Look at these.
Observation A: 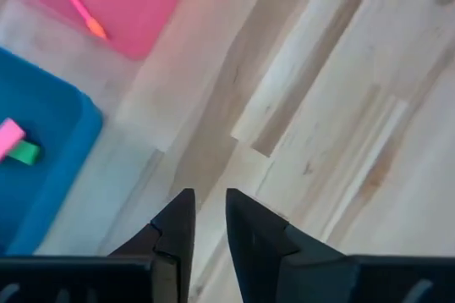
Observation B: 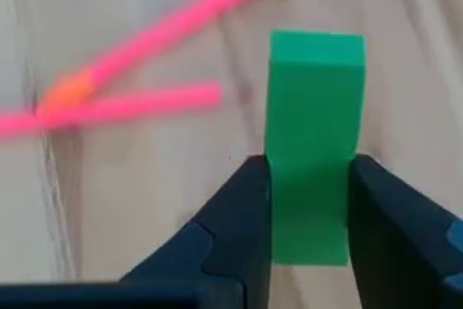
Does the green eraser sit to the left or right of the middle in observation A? left
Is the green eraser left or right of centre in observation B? right
